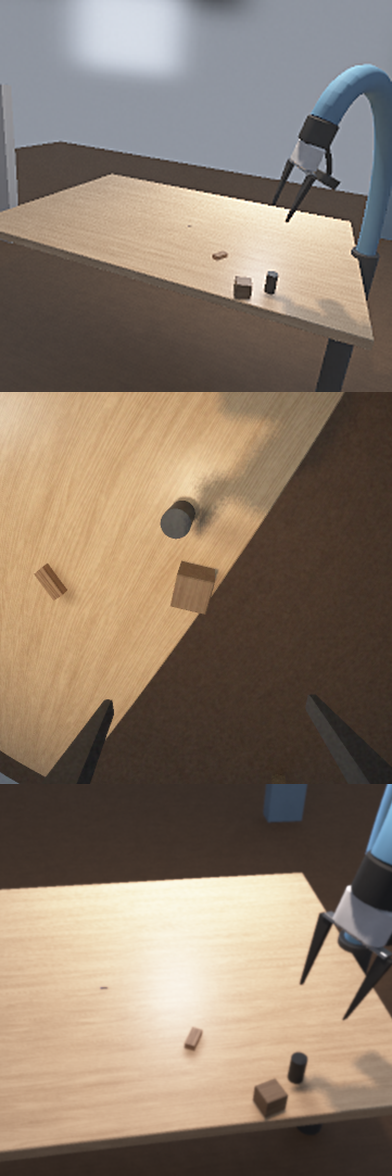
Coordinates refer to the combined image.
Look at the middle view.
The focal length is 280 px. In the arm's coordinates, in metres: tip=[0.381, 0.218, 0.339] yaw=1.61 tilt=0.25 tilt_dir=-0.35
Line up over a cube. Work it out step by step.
Cube: at (194, 588)
Spot straight below the gripper: (216, 541)
Error right in the image ≈ -0.024 m
Error up in the image ≈ -0.041 m
Image right, in the arm's axes = (cos(yaw), sin(yaw)) = (cos(1.61), sin(1.61)) = (-0.039, 0.999)
Image up, in the arm's axes = (-sin(yaw), cos(yaw)) = (-0.999, -0.039)
Move = error right × image right + error up × image up = -0.024 × (-0.039, 0.999) + (-0.041) × (-0.999, -0.039) = (0.042, -0.022) m
Target = tip + move = (0.381, 0.218) + (0.042, -0.022) = (0.423, 0.196) m
Length of the move = √(0.042² + (-0.022)²) = 0.047 m
Lined up already (within 0.02 m)? 0.047 ≥ 0.02, so no
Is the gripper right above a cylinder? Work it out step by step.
Cylinder: at (178, 519)
Spot straight below the gripper: (216, 541)
Error right in the image ≈ -0.038 m
Error up in the image ≈ 0.038 m
Image right, in the arm's axes = (cos(yaw), sin(yaw)) = (cos(1.61), sin(1.61)) = (-0.039, 0.999)
Image up, in the arm's axes = (-sin(yaw), cos(yaw)) = (-0.999, -0.039)
Move = error right × image right + error up × image up = -0.038 × (-0.039, 0.999) + 0.038 × (-0.999, -0.039) = (-0.036, -0.039) m
Target = tip + move = (0.381, 0.218) + (-0.036, -0.039) = (0.345, 0.179) m
Length of the move = √((-0.036)² + (-0.039)²) = 0.053 m
Lined up (within 0.02 m)? 0.053 ≥ 0.02, so no
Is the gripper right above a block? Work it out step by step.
Block: at (50, 582)
Spot straight below the gripper: (216, 541)
Error right in the image ≈ -0.224 m
Error up in the image ≈ -0.058 m
Image right, in the arm's axes = (cos(yaw), sin(yaw)) = (cos(1.61), sin(1.61)) = (-0.039, 0.999)
Image up, in the arm's axes = (-sin(yaw), cos(yaw)) = (-0.999, -0.039)
Move = error right × image right + error up × image up = -0.224 × (-0.039, 0.999) + (-0.058) × (-0.999, -0.039) = (0.067, -0.222) m
Target = tip + move = (0.381, 0.218) + (0.067, -0.222) = (0.448, -0.004) m
Length of the move = √(0.067² + (-0.222)²) = 0.232 m
Lined up (within 0.02 m)? 0.232 ≥ 0.02, so no
